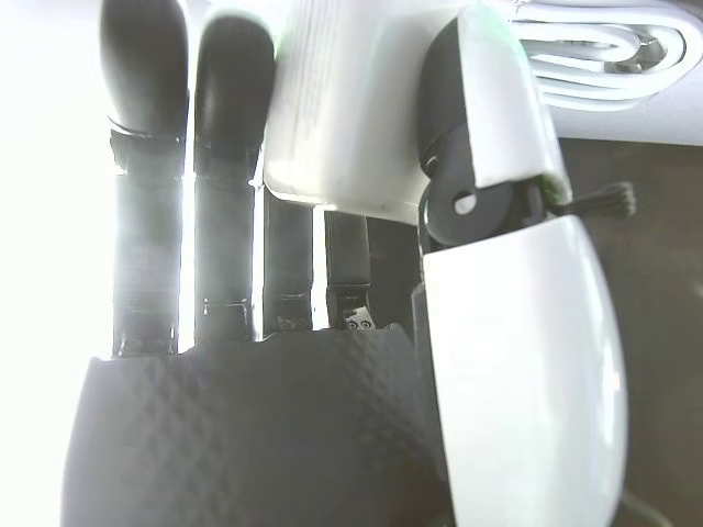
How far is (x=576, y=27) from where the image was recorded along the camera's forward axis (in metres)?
0.163

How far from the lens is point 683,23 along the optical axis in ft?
0.513

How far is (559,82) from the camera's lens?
19.9 cm

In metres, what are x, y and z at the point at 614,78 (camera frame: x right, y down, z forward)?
(0.150, -0.113, 0.193)

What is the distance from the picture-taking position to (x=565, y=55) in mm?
190

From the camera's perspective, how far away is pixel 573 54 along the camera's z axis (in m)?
0.188

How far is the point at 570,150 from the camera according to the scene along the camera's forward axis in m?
0.540

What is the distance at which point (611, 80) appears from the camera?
194 millimetres

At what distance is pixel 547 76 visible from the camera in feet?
0.647

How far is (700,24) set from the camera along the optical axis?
0.157m
